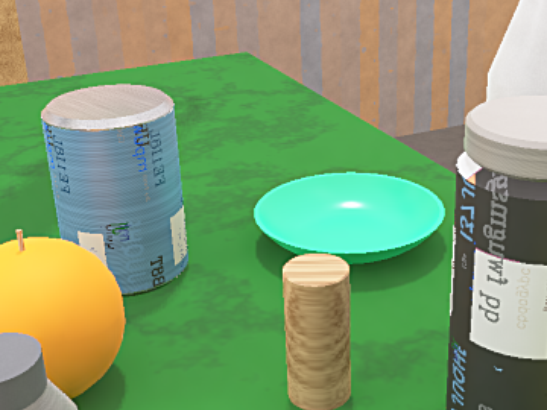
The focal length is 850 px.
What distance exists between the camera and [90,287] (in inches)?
15.55

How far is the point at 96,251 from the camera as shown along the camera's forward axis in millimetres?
493

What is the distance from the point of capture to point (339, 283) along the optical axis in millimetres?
377

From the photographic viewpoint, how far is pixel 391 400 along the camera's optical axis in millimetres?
407

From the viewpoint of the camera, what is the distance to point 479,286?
31.9 centimetres

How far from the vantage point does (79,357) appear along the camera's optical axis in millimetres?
388

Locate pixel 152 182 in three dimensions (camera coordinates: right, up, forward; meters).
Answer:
(-0.068, 0.012, 0.485)

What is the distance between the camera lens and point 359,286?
0.507m

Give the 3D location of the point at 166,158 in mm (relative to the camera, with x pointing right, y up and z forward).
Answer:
(-61, 26, 489)

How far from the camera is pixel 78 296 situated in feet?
1.274
